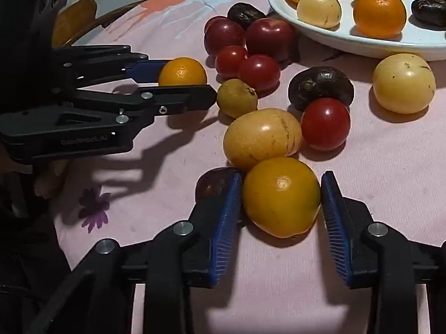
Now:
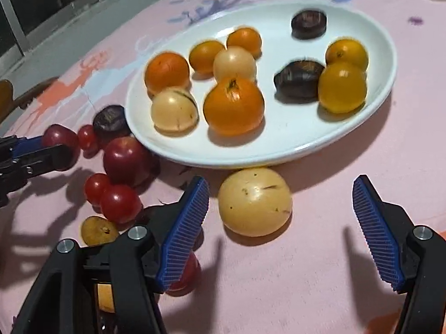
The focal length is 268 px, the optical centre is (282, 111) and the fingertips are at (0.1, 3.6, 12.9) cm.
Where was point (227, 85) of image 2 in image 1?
out of view
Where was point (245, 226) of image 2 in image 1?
[399, 98]
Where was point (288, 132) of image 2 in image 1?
[425, 42]
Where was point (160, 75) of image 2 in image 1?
out of view
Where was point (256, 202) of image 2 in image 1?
[414, 75]
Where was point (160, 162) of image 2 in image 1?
[300, 51]
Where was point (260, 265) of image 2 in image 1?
[404, 138]
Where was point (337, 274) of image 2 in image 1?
out of view
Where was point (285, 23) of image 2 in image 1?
out of view
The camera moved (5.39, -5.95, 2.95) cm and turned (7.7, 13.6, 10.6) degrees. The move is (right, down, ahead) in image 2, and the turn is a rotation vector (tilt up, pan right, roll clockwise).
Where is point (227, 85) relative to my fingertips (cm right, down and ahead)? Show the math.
Match in image 1: out of view, so can't triangulate
Depth by eye ≈ 18.8 cm
Right of the camera = (x - centre x) · depth / focal length = (227 - 282) · 18.8 / 268 = -3.9 cm
Down from the camera = (y - centre y) · depth / focal length = (85 - 111) · 18.8 / 268 = -1.8 cm
From the fingertips = (right, down, depth) - fingertips = (-3.9, -1.8, 18.8) - (0.1, 3.6, 12.9) = (-4.0, -5.4, 5.9) cm
If I closed now, would that point be between the fingertips? no
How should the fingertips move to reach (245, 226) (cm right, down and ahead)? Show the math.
Match in image 1: (399, 98)
Lens distortion: too large to triangulate
Depth by eye ≈ 13.3 cm
Right of the camera ≈ -2.0 cm
Down from the camera ≈ 6.1 cm
From the fingertips = (right, down, depth) - fingertips = (-2.0, 6.1, 13.3) - (0.1, 3.6, 12.9) = (-2.1, 2.5, 0.4) cm
If I closed now, would that point be between the fingertips? no
